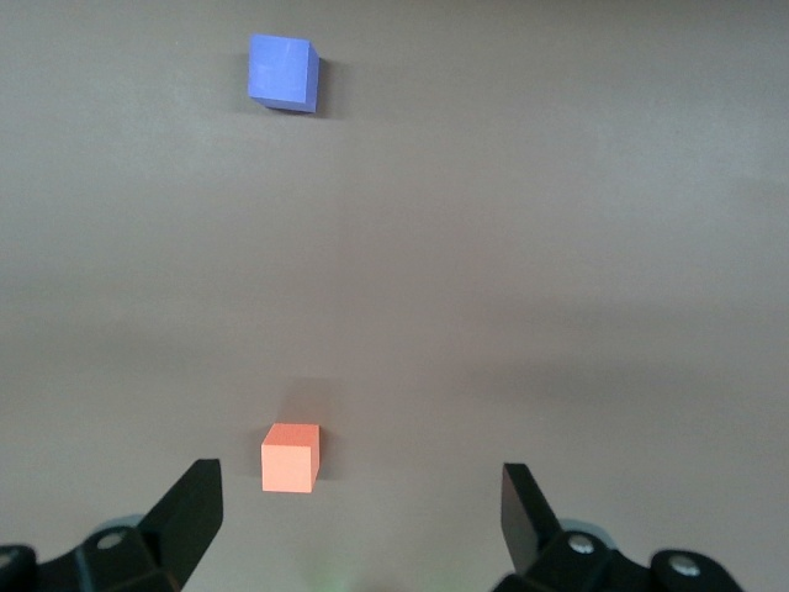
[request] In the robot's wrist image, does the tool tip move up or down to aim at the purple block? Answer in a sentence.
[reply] In the wrist camera image, pointing straight at the purple block requires the gripper to move up.
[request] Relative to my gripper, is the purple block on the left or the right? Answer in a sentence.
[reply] Relative to the end effector, the purple block falls on the left.
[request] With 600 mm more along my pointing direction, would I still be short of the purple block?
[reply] no
